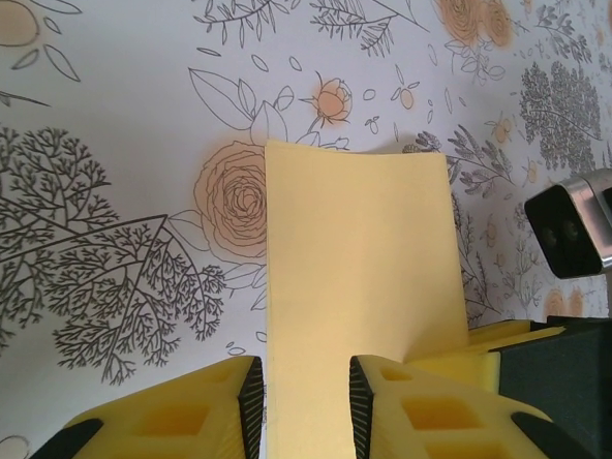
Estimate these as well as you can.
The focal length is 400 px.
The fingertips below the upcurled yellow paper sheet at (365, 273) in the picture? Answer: Yes.
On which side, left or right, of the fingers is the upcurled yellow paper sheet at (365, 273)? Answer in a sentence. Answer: In this image, the upcurled yellow paper sheet at (365, 273) sits on the gripper's right.
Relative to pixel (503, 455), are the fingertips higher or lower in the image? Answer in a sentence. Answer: In the image, the fingertips appear higher than pixel (503, 455).
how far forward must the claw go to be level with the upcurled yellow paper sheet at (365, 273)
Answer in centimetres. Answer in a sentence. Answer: The gripper's remaining advance to be level with the upcurled yellow paper sheet at (365, 273) is 6.9 cm.
